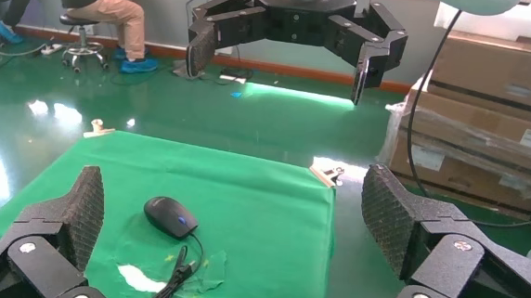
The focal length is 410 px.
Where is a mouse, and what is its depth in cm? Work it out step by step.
Position in the image: (170, 215)
Edge pixels: (151, 198), (188, 235)
Size in pixels = sqrt((188 - 151)^2 + (235 - 198)^2) = 52 px
Actual size: about 8.9 cm
Depth = focal length * actual size / size in pixels = 410 * 8.9 / 52 = 70.2 cm
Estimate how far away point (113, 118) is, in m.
2.731
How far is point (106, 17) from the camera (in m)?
3.227
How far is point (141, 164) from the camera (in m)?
0.886
